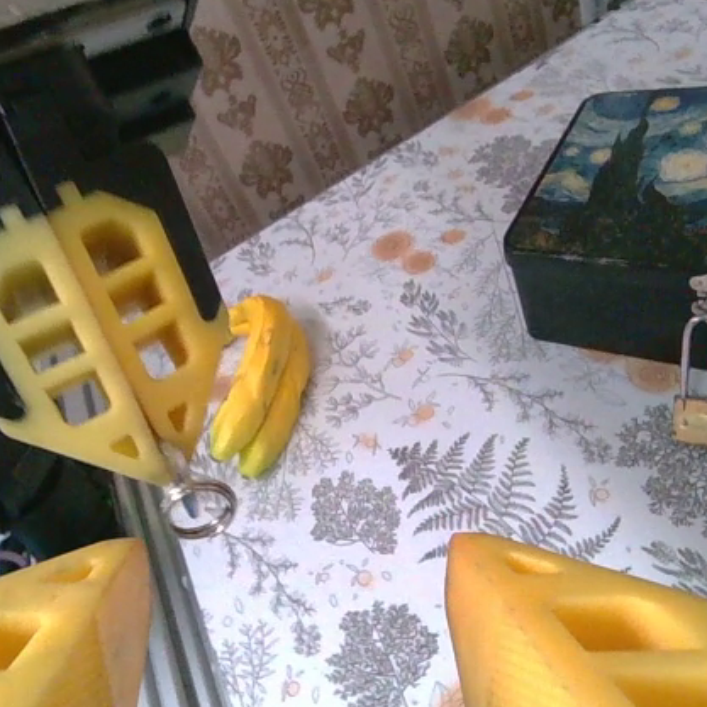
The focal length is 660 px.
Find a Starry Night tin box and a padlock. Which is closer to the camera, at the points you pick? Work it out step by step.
Starry Night tin box: pixel (670, 185), depth: about 39.6 cm
Padlock: pixel (704, 423), depth: about 35.8 cm
Compare the depths: 35.8 < 39.6
Answer: padlock
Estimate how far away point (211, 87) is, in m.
0.702
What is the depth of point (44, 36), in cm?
12.6
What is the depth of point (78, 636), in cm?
6.6
